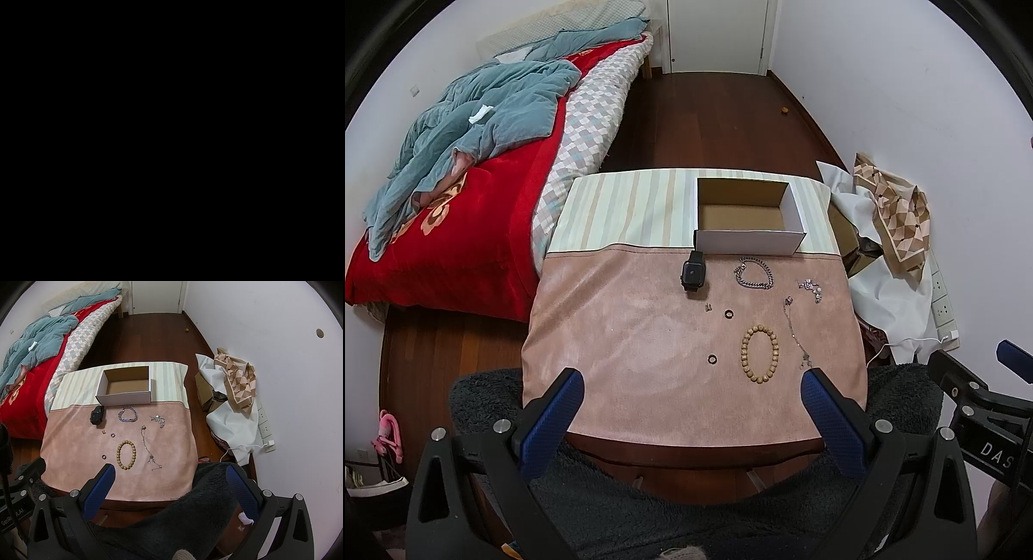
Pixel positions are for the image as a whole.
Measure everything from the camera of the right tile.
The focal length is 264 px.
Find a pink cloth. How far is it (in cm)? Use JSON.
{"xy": [620, 345], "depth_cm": 39.0}
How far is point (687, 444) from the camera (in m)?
0.33
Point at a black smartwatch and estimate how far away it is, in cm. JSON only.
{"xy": [694, 272], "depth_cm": 38.9}
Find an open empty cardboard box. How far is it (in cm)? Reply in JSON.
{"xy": [792, 221], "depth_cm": 43.9}
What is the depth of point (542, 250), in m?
0.46
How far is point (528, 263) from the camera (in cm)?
45.9
